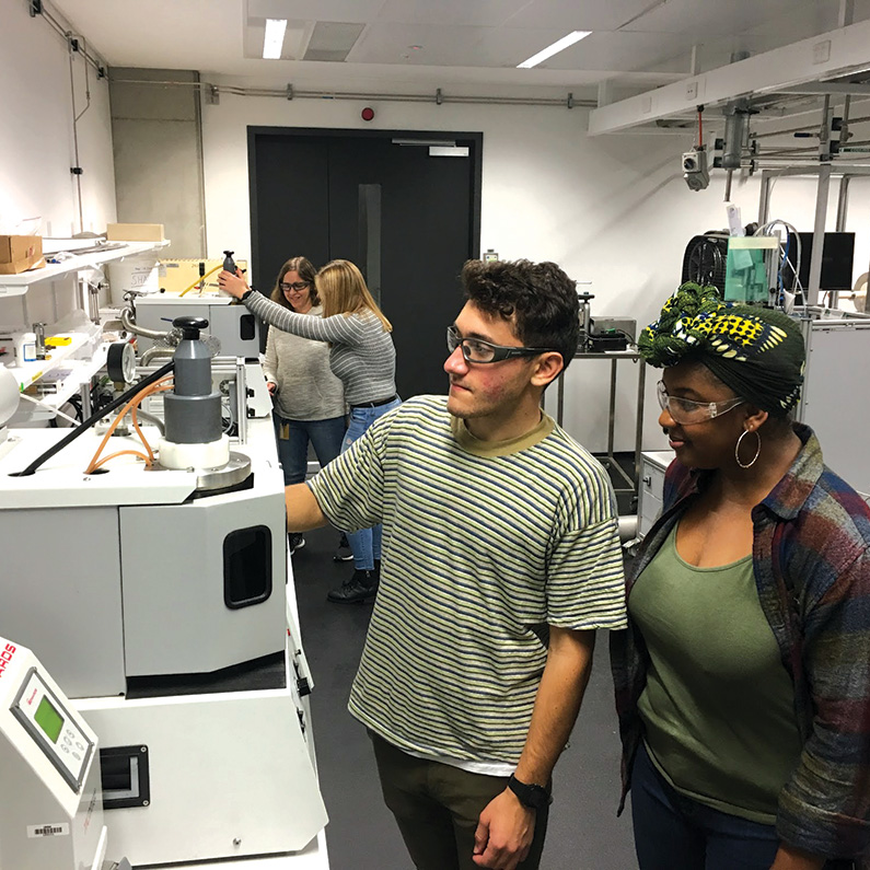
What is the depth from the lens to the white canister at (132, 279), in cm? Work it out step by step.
Edge pixels: (108, 284), (158, 270)
Real span parallel to the image plane ≈ 27.4 cm
Span in the image = √((158 - 108)² + (284 - 270)²) = 52 px
Focal length ≈ 840 px
Distance from the camera = focal length × real span / span in the image = 840 × 27.4 / 52 = 442.6 cm
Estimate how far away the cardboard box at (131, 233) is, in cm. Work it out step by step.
Edge pixels: (106, 232), (164, 232)
Real span parallel to the image plane ≈ 27.2 cm
Span in the image = 164 - 106 = 58 px
Distance from the camera = focal length × real span / span in the image = 840 × 27.2 / 58 = 393.9 cm
